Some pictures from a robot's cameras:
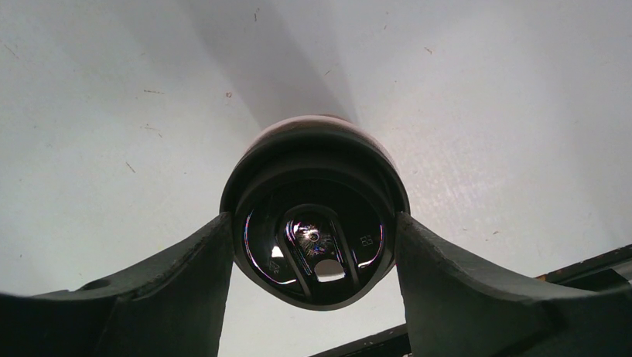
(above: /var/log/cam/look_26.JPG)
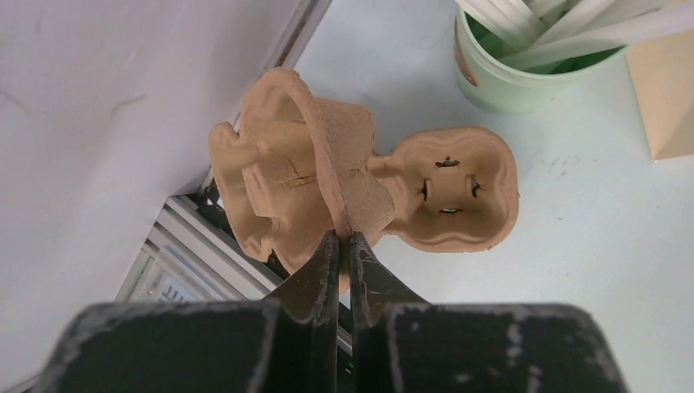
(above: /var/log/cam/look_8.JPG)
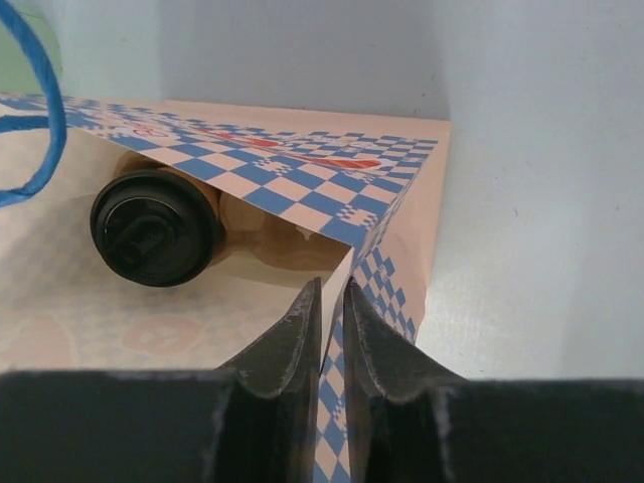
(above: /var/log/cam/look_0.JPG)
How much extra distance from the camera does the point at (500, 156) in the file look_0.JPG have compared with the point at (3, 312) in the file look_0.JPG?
roughly 54 millimetres

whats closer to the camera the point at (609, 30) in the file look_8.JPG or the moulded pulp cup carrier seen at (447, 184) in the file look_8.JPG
the point at (609, 30) in the file look_8.JPG

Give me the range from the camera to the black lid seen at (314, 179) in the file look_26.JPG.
roughly 136 millimetres

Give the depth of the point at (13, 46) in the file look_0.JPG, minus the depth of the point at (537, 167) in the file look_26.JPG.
172 millimetres

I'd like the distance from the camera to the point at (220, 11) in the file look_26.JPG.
roughly 229 millimetres

